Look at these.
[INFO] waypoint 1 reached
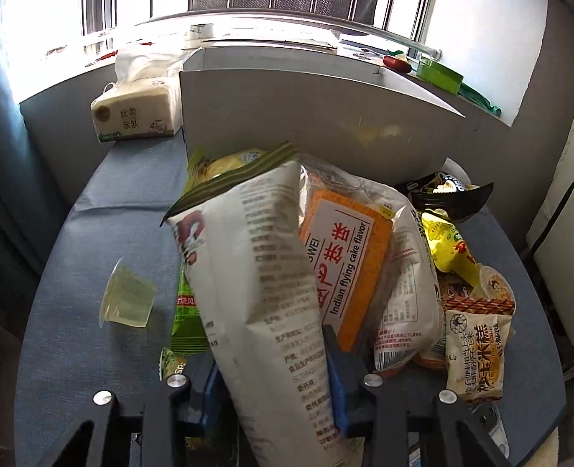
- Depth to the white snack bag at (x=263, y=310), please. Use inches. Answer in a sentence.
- The white snack bag at (x=263, y=310) appears at a camera distance of 3.2 in.
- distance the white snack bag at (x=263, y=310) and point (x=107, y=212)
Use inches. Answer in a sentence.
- The direct distance between the white snack bag at (x=263, y=310) and point (x=107, y=212) works out to 8.4 in.
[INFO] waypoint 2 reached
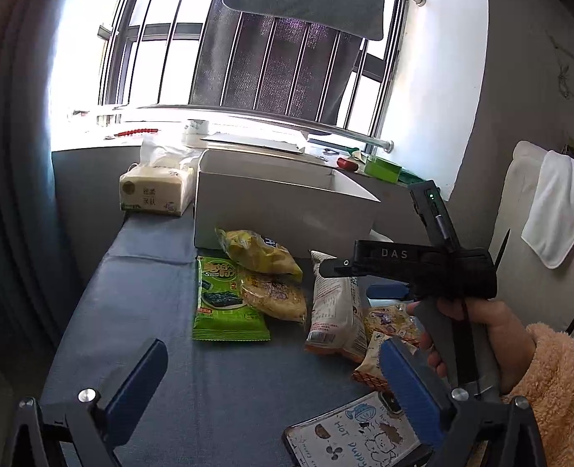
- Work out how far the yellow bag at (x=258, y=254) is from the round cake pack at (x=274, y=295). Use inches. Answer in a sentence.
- The Euclidean distance from the yellow bag at (x=258, y=254) to the round cake pack at (x=274, y=295) measures 2.0 in.
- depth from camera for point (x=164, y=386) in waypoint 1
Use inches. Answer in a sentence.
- As far as I can tell, point (x=164, y=386) in waypoint 1 is 2.6 in from the camera.
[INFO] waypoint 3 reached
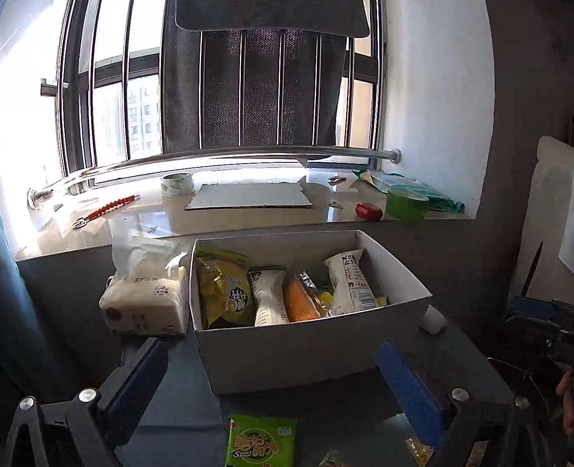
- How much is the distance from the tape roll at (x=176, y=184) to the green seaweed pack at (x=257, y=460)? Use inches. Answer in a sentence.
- The green seaweed pack at (x=257, y=460) lies at a distance from the tape roll at (x=176, y=184) of about 24.2 in.
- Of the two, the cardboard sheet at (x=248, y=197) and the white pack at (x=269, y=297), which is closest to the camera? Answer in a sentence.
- Between the cardboard sheet at (x=248, y=197) and the white pack at (x=269, y=297), the one that comes first in depth is the white pack.
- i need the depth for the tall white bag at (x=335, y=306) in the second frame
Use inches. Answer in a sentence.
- The tall white bag at (x=335, y=306) in the second frame is at a depth of 10.0 in.
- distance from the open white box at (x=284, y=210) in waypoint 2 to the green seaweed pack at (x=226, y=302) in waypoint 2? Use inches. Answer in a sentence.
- The green seaweed pack at (x=226, y=302) in waypoint 2 lies at a distance from the open white box at (x=284, y=210) in waypoint 2 of about 6.4 in.
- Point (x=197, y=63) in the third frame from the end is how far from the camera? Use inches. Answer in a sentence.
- The z-distance from the camera to point (x=197, y=63) in the third frame from the end is 10.3 in.
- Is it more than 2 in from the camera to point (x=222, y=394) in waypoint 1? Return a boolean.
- true
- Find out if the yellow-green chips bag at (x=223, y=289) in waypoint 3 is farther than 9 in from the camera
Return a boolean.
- true
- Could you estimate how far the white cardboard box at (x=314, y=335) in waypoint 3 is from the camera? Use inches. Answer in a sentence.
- The depth of the white cardboard box at (x=314, y=335) in waypoint 3 is 9.6 in.
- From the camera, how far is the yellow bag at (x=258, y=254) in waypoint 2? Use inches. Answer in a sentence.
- The depth at the yellow bag at (x=258, y=254) in waypoint 2 is 11.4 in.
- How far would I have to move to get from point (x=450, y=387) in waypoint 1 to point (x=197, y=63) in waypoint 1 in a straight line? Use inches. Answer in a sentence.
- The distance from point (x=450, y=387) in waypoint 1 to point (x=197, y=63) in waypoint 1 is 16.0 in.
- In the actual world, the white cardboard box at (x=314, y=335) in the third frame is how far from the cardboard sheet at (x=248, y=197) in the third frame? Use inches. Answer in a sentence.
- In the real scene, the white cardboard box at (x=314, y=335) in the third frame and the cardboard sheet at (x=248, y=197) in the third frame are separated by 16.4 in, point to point.
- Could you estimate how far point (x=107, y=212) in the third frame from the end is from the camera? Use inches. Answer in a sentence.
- Measured from the camera, point (x=107, y=212) in the third frame from the end is 8.1 in away.
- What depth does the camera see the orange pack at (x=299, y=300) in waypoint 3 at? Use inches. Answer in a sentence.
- The orange pack at (x=299, y=300) in waypoint 3 sits 14.4 in from the camera.
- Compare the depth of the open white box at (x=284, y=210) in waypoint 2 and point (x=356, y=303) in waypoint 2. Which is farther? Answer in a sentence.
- Ranking the open white box at (x=284, y=210) in waypoint 2 and point (x=356, y=303) in waypoint 2 by depth, the farther comes out as the open white box at (x=284, y=210) in waypoint 2.
